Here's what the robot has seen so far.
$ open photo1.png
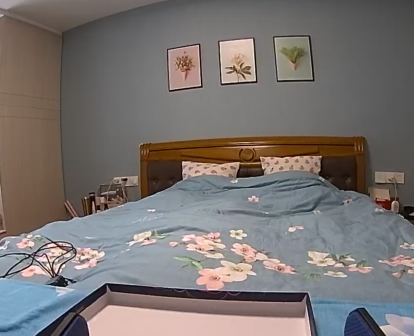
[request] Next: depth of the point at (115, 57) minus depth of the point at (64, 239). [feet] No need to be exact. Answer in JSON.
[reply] {"answer_ft": 5}
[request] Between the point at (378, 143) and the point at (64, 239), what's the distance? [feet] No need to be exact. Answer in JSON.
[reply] {"answer_ft": 7}
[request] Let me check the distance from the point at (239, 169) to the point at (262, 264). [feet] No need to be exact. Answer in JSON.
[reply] {"answer_ft": 5}
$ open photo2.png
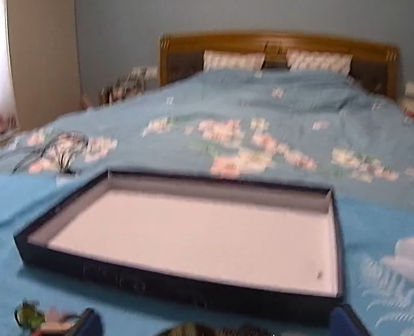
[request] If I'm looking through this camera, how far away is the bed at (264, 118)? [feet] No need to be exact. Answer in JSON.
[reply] {"answer_ft": 4}
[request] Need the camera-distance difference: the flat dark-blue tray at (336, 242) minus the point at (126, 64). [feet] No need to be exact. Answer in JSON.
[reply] {"answer_ft": -8}
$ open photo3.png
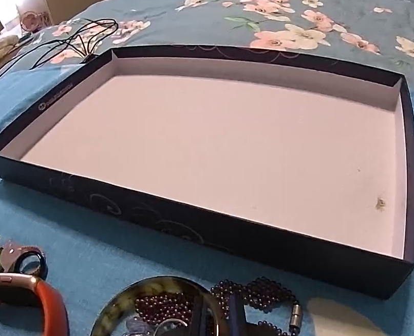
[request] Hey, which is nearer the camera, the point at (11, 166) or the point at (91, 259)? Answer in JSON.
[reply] {"answer": "point at (91, 259)"}
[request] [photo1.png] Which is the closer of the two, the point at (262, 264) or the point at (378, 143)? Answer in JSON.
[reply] {"answer": "point at (262, 264)"}
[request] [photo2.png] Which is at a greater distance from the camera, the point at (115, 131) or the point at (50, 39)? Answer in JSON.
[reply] {"answer": "point at (50, 39)"}
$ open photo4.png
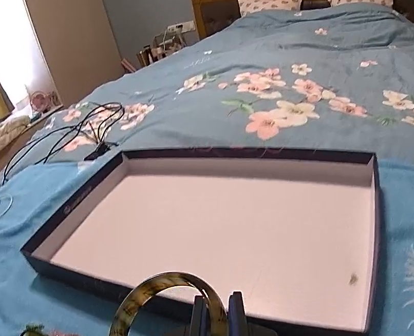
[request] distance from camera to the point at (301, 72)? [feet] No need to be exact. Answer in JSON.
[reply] {"answer_ft": 3}
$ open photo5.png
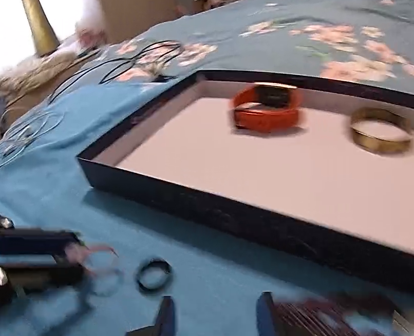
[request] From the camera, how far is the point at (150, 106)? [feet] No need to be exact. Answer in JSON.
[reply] {"answer_ft": 1}
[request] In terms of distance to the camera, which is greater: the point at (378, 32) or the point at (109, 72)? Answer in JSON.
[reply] {"answer": "point at (109, 72)"}
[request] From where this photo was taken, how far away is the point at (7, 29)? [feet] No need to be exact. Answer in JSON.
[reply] {"answer_ft": 6}
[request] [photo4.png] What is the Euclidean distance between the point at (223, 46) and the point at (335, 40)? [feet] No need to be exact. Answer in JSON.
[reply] {"answer_ft": 2}
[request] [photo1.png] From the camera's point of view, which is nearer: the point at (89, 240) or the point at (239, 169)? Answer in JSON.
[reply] {"answer": "point at (89, 240)"}
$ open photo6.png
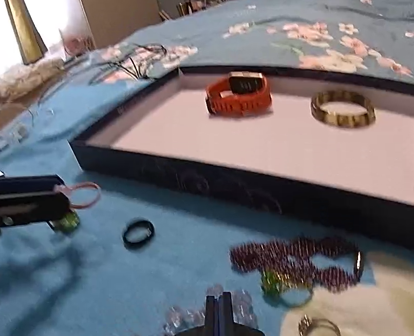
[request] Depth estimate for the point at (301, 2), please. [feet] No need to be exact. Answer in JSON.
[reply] {"answer_ft": 4}
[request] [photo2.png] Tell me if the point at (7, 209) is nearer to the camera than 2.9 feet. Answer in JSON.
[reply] {"answer": true}
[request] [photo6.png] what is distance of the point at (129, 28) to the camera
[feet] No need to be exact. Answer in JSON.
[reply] {"answer_ft": 9}
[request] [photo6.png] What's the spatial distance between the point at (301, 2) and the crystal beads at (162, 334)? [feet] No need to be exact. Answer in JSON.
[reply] {"answer_ft": 5}
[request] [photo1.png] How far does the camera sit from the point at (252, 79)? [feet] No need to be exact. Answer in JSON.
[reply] {"answer_ft": 8}
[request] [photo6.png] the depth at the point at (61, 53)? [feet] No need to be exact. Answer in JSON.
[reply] {"answer_ft": 8}
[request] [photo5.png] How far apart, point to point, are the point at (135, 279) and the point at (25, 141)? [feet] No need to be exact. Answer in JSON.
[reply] {"answer_ft": 1}
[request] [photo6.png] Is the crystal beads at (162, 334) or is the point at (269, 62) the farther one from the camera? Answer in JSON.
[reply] {"answer": "point at (269, 62)"}
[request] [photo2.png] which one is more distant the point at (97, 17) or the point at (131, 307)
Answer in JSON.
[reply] {"answer": "point at (97, 17)"}
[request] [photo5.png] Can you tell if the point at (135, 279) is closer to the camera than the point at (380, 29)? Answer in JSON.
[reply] {"answer": true}
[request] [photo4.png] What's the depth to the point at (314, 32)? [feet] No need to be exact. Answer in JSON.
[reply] {"answer_ft": 5}
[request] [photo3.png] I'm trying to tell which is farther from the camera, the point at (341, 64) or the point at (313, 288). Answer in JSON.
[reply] {"answer": "point at (341, 64)"}
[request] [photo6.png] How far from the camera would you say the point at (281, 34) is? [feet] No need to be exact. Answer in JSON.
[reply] {"answer_ft": 2}
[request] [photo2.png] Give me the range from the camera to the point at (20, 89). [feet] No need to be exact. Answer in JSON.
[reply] {"answer_ft": 7}
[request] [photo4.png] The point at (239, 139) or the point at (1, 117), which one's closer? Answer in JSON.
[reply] {"answer": "point at (239, 139)"}
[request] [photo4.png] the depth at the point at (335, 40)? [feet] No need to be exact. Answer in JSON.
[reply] {"answer_ft": 4}
